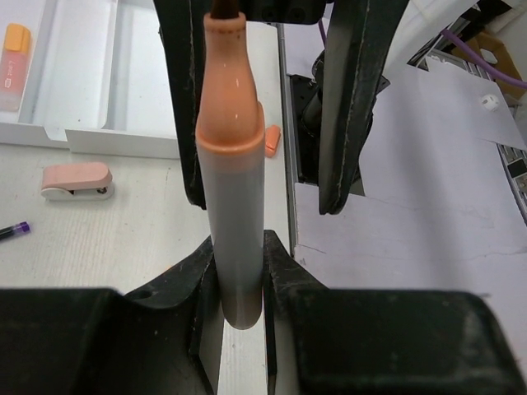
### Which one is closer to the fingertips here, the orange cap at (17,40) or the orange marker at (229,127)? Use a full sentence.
Of the orange marker at (229,127) and the orange cap at (17,40), the fingertips are closer to the orange marker.

